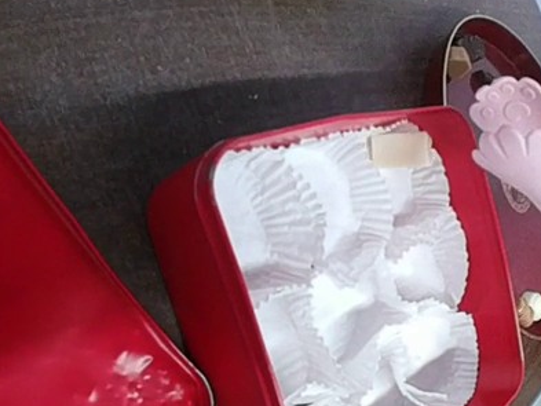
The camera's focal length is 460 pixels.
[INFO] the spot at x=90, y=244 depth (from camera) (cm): 17
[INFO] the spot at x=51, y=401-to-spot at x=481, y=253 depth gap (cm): 11
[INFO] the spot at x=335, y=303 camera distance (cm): 23
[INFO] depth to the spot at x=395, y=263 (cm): 25
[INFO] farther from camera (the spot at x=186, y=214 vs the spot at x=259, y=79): spot at x=259, y=79
